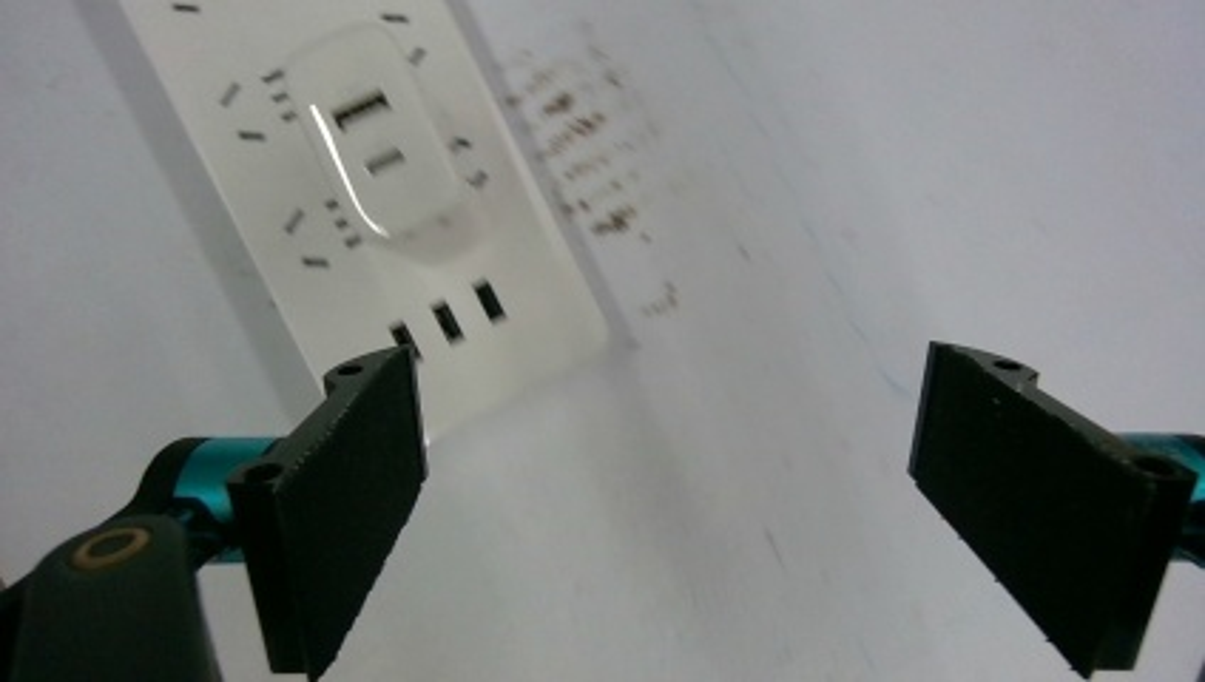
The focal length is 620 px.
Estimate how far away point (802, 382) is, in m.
0.223
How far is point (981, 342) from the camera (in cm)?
22.7
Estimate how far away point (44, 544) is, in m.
0.206
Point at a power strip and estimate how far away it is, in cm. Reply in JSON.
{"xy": [333, 98], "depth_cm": 18.4}
